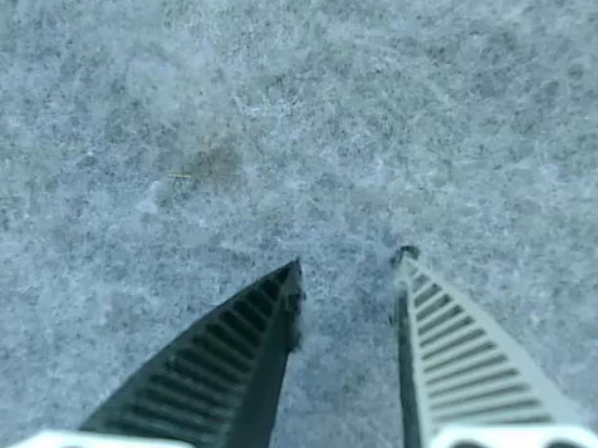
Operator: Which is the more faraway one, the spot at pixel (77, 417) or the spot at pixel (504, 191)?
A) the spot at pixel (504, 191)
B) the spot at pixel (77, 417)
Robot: B) the spot at pixel (77, 417)
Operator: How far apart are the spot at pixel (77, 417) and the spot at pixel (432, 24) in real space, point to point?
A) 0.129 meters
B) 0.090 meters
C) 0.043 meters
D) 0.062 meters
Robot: A) 0.129 meters
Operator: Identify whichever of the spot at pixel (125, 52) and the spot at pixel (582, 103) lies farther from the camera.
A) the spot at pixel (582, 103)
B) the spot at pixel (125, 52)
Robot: B) the spot at pixel (125, 52)
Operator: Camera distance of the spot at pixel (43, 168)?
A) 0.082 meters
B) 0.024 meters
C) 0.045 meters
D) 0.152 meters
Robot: D) 0.152 meters
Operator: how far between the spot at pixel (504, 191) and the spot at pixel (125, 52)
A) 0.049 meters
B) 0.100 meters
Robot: B) 0.100 meters
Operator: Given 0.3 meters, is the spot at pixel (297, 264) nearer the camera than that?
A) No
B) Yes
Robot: B) Yes
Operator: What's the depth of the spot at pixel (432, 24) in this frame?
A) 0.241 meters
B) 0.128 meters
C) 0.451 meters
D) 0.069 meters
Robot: B) 0.128 meters
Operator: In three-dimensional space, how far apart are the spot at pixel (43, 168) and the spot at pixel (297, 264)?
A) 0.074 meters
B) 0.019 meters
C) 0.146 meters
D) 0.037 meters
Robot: A) 0.074 meters
